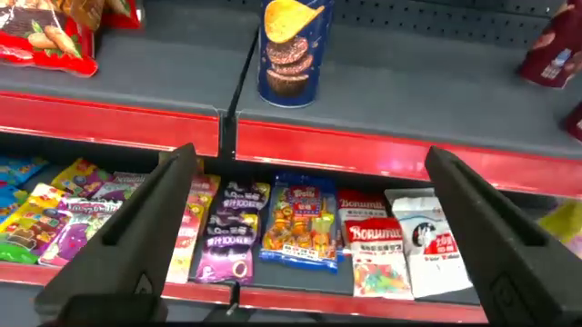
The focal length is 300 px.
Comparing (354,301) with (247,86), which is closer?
(247,86)

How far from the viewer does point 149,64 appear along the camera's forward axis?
1.132 feet

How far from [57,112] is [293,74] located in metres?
0.234

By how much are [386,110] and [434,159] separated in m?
0.217

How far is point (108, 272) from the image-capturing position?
2.71 inches

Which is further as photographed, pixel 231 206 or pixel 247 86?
pixel 231 206

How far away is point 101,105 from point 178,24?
20.5 cm

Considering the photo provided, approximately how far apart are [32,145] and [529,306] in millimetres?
976

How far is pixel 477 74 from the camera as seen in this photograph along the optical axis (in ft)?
1.404

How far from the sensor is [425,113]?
1.075ft

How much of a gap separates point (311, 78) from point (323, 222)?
434 millimetres

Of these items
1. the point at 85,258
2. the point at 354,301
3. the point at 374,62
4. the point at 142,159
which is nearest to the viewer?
the point at 85,258

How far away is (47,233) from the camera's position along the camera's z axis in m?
0.639

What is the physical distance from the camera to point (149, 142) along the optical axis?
296 mm

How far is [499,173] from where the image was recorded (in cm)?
30.8

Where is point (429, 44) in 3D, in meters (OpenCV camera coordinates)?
(0.227, -0.202, 0.486)

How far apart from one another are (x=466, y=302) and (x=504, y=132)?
46.2cm

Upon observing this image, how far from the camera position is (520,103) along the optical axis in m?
0.377

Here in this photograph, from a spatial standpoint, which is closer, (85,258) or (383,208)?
(85,258)

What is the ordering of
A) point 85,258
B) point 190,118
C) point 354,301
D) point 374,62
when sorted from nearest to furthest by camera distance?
point 85,258, point 190,118, point 374,62, point 354,301

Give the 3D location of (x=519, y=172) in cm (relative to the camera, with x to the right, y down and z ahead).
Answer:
(23.7, 0.4, 30.7)

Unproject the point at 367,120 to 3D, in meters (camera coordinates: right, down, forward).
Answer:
(0.078, -0.049, 0.303)

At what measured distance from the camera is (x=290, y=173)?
0.748m
